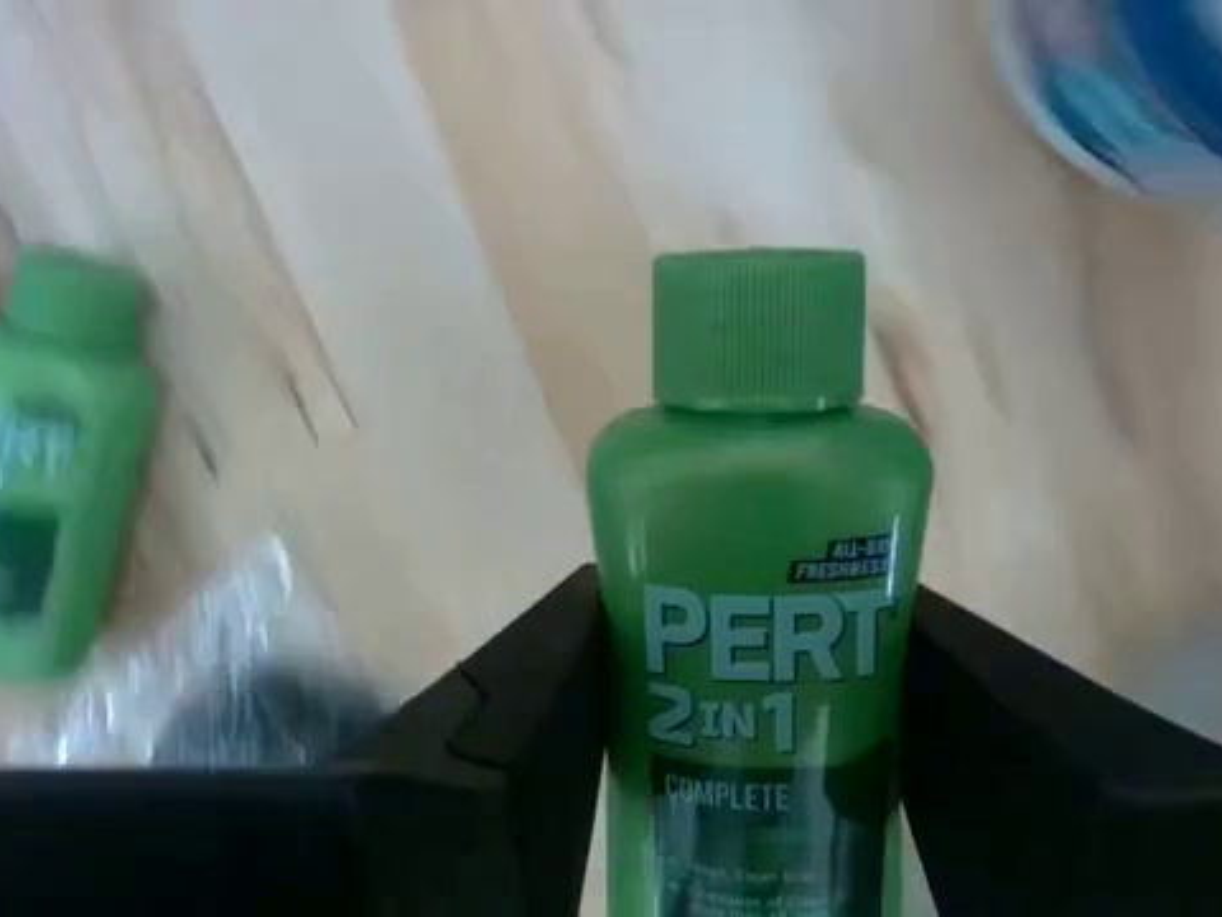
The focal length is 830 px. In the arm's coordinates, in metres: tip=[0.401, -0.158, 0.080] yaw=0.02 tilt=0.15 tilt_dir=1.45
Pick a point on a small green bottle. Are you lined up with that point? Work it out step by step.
Small green bottle: pixel (759, 676)
Spot straight below the gripper: (744, 604)
Error right in the picture: about -0.002 m
Error up in the picture: about 0.004 m
Picture right, in the arm's axes = (cos(yaw), sin(yaw)) = (cos(0.02), sin(0.02)) = (1.000, 0.020)
Picture up, in the arm's axes = (-sin(yaw), cos(yaw)) = (-0.020, 1.000)
Move = error right * picture right + error up * picture up = -0.002 * (1.000, 0.020) + 0.004 * (-0.020, 1.000) = (-0.002, 0.004) m
Goal = tip + move = (0.401, -0.158) + (-0.002, 0.004) = (0.399, -0.154) m
Distance to move = sqrt((-0.002)^2 + 0.004^2) = 0.004 m
Lined up (within 0.02 m)? 0.004 < 0.02, so yes
